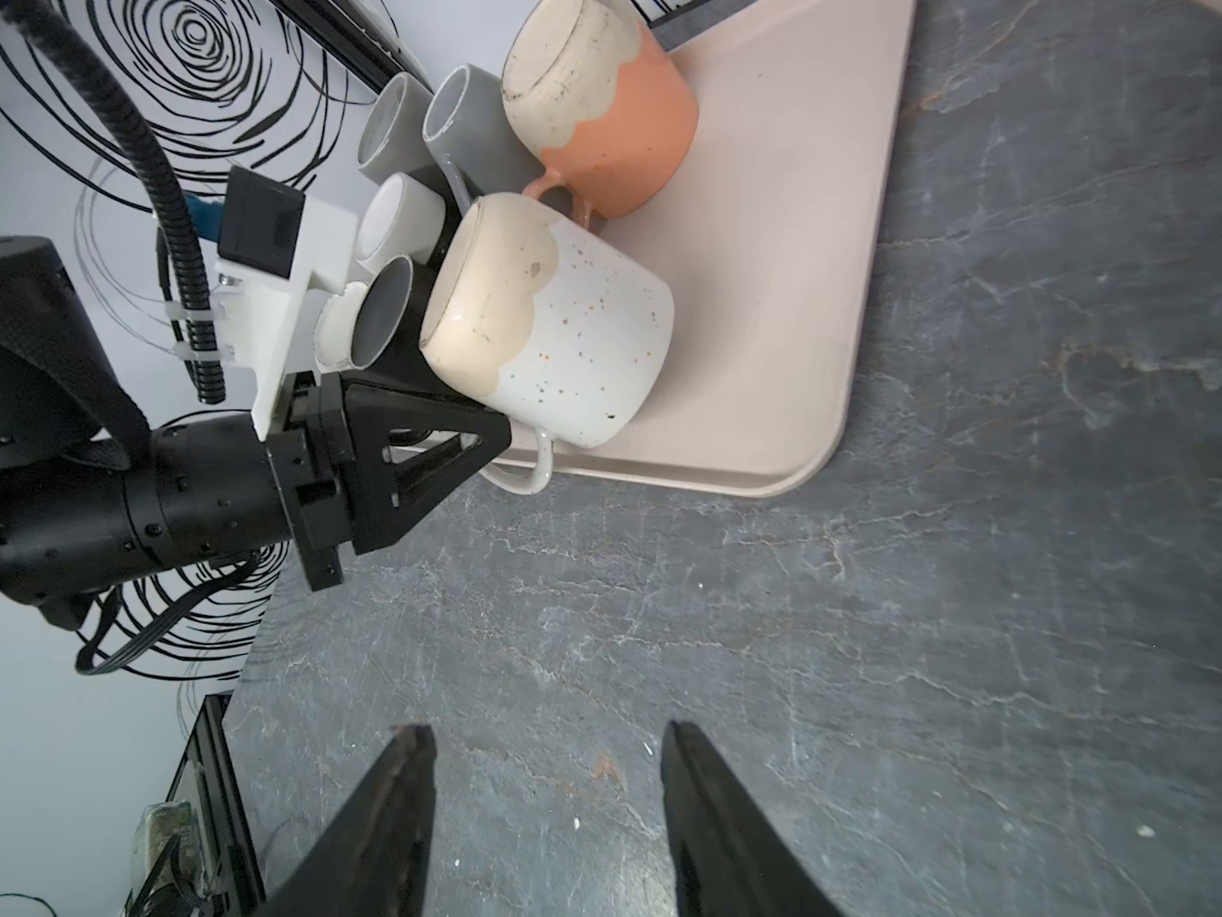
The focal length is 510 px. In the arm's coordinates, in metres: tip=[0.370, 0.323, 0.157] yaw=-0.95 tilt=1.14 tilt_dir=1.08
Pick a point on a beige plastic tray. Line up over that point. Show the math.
Beige plastic tray: at (759, 227)
Where the gripper would land: (813, 742)
Offset right in the image ~ 0.030 m (measured in the arm's xy plane; from this camera angle, the point appears left of the landing spot)
Offset up in the image ~ 0.221 m
Image right, in the arm's axes = (cos(yaw), sin(yaw)) = (cos(-0.95), sin(-0.95)) = (0.582, -0.813)
Image up, in the arm's axes = (-sin(yaw), cos(yaw)) = (0.813, 0.582)
Move = offset right * image right + offset up * image up = 0.030 * (0.582, -0.813) + 0.221 * (0.813, 0.582) = (0.197, 0.104) m
Target = tip + move = (0.370, 0.323) + (0.197, 0.104) = (0.567, 0.427) m
Length of the move = sqrt(0.197**2 + 0.104**2) = 0.223 m
Lined up to begin with (within 0.02 m)? 0.223 >= 0.02, so no
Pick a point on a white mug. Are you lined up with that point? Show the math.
White mug: at (403, 218)
Where the gripper would land: (813, 742)
Offset right in the image ~ -0.162 m
Offset up in the image ~ 0.301 m
Image right, in the arm's axes = (cos(yaw), sin(yaw)) = (cos(-0.95), sin(-0.95)) = (0.582, -0.813)
Image up, in the arm's axes = (-sin(yaw), cos(yaw)) = (0.813, 0.582)
Move = offset right * image right + offset up * image up = -0.162 * (0.582, -0.813) + 0.301 * (0.813, 0.582) = (0.150, 0.307) m
Target = tip + move = (0.370, 0.323) + (0.150, 0.307) = (0.520, 0.630) m
Length of the move = sqrt(0.150**2 + 0.307**2) = 0.342 m
Lined up (within 0.02 m)? 0.342 >= 0.02, so no
